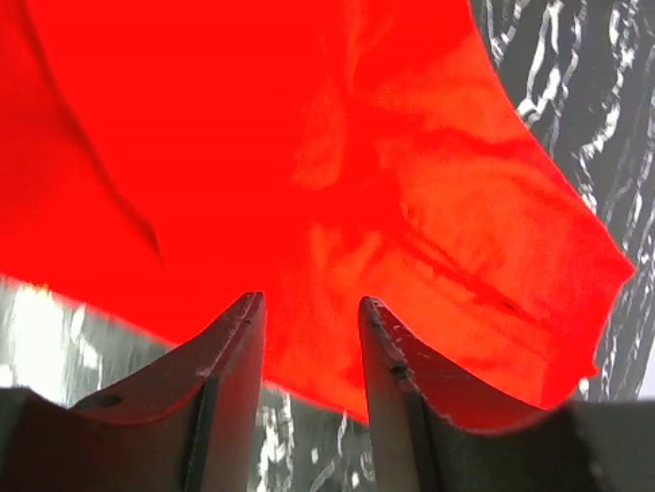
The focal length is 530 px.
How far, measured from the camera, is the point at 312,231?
0.824 ft

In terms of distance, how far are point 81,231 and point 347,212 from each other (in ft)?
0.41

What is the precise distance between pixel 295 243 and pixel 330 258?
0.03 metres

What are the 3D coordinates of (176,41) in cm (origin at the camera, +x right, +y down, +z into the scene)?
(-5.5, -7.5, 19.0)

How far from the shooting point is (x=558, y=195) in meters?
0.39

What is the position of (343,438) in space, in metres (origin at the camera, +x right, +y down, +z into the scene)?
(0.010, 0.117, 0.320)

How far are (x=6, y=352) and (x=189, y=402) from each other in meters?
0.15

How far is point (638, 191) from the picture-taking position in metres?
0.51

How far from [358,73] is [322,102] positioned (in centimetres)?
2.6

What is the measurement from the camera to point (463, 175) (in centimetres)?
31.4

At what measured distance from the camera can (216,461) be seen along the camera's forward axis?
0.291 feet

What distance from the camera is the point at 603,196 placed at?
1.515 feet

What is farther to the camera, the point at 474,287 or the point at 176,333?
the point at 474,287

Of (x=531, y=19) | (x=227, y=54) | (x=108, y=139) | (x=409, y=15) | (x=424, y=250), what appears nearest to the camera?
(x=108, y=139)

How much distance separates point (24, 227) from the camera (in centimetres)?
17.5

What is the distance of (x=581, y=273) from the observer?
17.87 inches

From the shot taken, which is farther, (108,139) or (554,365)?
(554,365)

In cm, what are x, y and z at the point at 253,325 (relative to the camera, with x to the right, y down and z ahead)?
(-1.8, 1.9, 12.8)

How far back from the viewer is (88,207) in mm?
185

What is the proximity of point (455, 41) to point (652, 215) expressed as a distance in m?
0.38

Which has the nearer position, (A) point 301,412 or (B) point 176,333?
(B) point 176,333

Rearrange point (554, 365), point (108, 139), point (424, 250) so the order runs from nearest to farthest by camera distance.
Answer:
1. point (108, 139)
2. point (424, 250)
3. point (554, 365)

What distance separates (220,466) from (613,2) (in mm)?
439
